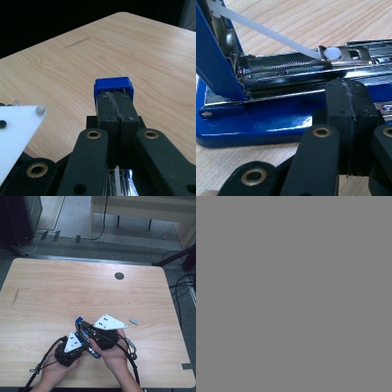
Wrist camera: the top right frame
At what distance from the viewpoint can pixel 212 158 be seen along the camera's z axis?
0.112 meters

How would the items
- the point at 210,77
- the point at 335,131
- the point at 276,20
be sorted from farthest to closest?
the point at 276,20 > the point at 210,77 > the point at 335,131

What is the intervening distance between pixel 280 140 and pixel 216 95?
0.038 m

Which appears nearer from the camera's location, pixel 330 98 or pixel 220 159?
pixel 330 98

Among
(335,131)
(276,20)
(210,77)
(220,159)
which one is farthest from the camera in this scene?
(276,20)

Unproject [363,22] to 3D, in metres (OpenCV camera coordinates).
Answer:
(0.055, -0.059, 0.166)

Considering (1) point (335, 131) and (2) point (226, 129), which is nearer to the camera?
(1) point (335, 131)

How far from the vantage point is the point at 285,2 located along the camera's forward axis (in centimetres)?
18.2

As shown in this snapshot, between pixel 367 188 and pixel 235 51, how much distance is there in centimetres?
8.6

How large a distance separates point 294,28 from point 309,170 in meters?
0.130

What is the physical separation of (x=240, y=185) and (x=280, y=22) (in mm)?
137

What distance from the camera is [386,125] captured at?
0.069 metres

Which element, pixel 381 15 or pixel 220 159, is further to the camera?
pixel 381 15

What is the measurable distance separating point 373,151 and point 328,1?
0.489ft

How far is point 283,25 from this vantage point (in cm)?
16.6

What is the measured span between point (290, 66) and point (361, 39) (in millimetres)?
79

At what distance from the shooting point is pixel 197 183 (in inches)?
4.18

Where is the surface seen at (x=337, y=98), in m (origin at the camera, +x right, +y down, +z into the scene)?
(0.016, 0.000, 0.080)

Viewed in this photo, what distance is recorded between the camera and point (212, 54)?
0.082 meters

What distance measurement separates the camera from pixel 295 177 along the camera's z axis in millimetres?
51

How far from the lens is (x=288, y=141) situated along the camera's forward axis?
0.112m

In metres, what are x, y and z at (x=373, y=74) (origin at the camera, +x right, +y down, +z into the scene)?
(0.039, -0.012, 0.105)

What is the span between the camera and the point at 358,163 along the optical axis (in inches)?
2.92
